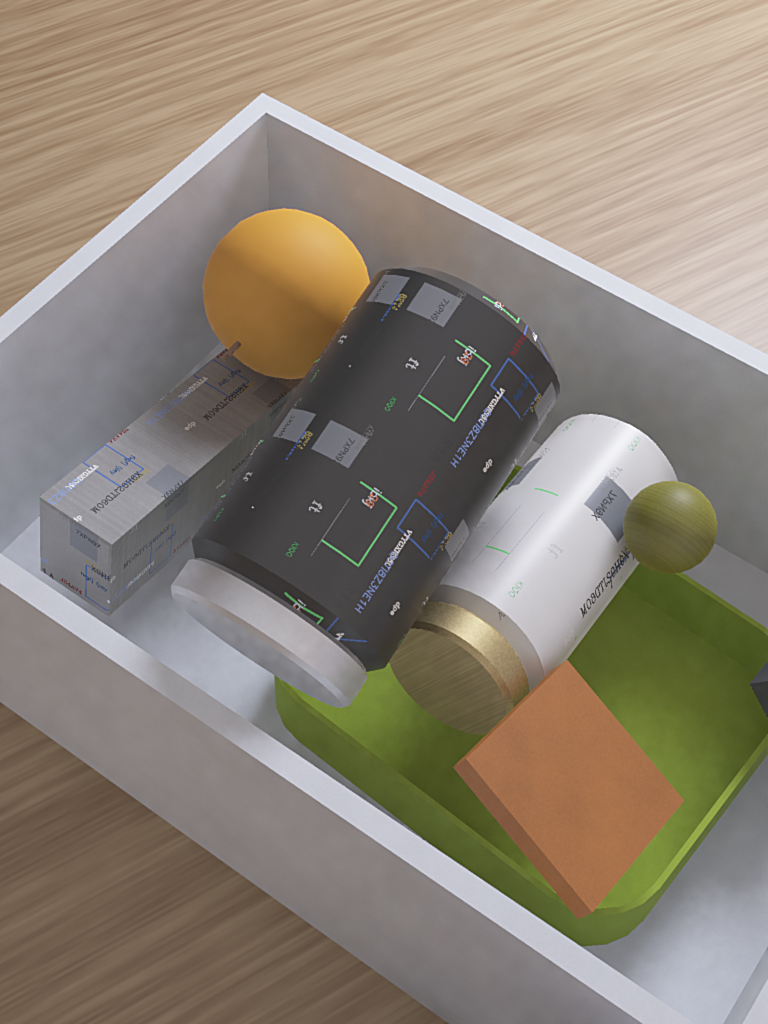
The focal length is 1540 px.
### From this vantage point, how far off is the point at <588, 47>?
About 904 millimetres.

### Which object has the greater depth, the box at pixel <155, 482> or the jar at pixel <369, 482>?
The box is more distant.

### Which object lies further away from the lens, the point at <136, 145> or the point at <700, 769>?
The point at <136, 145> is further.

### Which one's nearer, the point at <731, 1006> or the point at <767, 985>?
The point at <767, 985>, by the look of it.

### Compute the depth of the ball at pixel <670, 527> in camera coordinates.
Maybe 570 millimetres.

